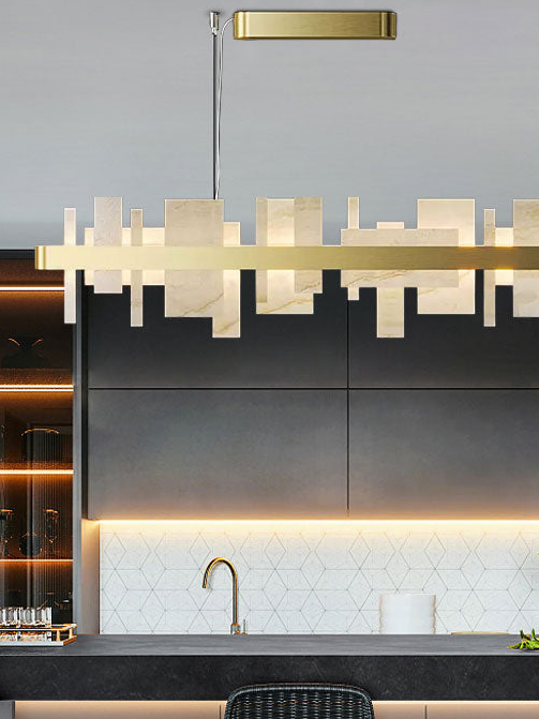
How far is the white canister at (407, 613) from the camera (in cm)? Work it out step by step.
Edges: (379, 613), (435, 613)
True span ≈ 25.9 cm
Span in pixels = 435 − 379 = 56 px
Focal length ≈ 1100 px
Depth = focal length × true span ÷ span in pixels = 1100 × 25.9 ÷ 56 = 508.8 cm
